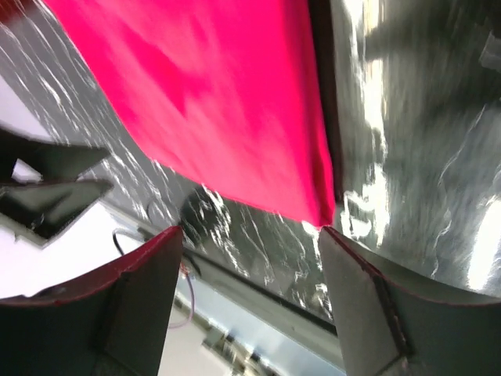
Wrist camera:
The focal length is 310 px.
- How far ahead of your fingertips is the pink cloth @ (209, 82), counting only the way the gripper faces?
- 3.3 inches.
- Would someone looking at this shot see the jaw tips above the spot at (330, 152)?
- No.
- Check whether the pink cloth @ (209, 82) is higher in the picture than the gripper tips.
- Yes.
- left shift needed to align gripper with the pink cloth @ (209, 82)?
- Yes.
